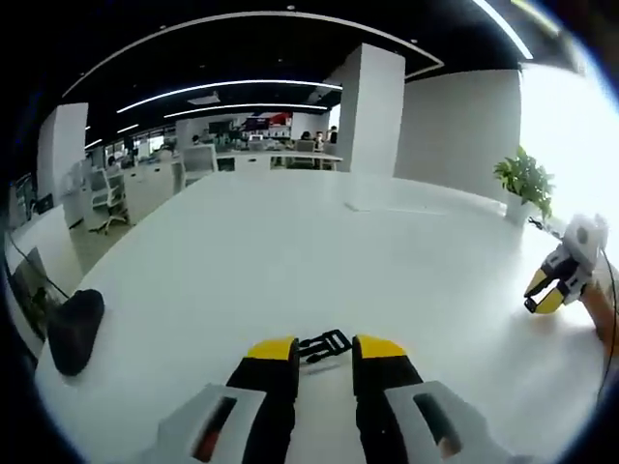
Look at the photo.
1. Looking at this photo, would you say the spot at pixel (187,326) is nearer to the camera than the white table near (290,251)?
Yes.
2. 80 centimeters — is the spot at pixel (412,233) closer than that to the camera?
Yes.
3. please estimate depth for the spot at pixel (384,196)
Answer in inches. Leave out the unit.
21.9
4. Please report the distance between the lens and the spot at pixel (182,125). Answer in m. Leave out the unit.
4.149
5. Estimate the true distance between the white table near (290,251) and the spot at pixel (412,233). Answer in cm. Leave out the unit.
21.9
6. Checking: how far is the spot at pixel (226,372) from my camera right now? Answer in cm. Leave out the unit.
10.3
